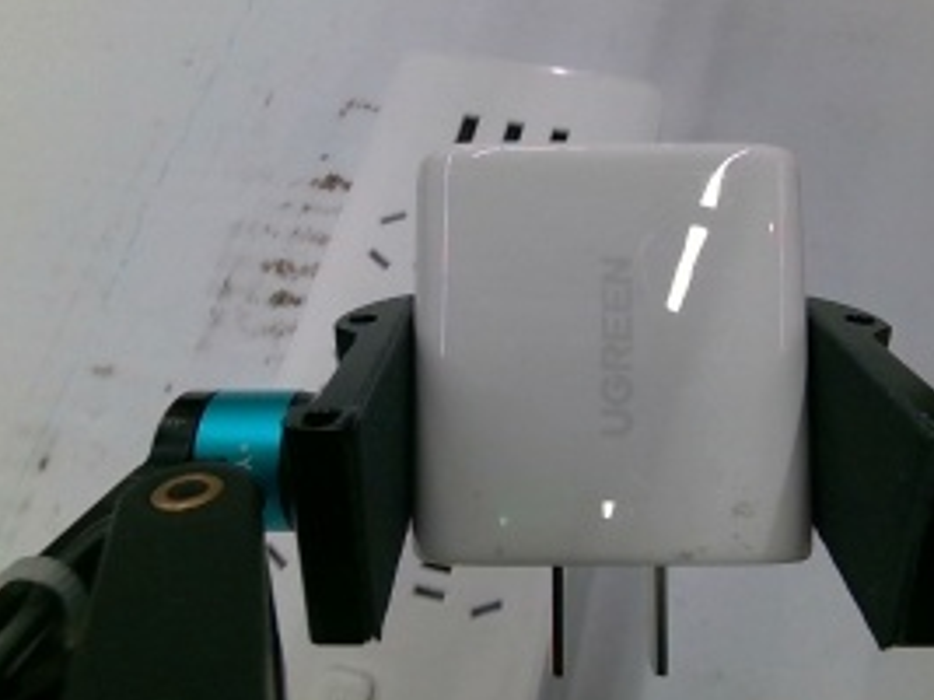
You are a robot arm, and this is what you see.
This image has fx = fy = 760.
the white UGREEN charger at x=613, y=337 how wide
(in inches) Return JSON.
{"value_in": 1.6}
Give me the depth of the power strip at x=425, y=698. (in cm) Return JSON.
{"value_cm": 17.1}
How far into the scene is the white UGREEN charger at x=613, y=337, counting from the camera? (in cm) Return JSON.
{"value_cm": 7.8}
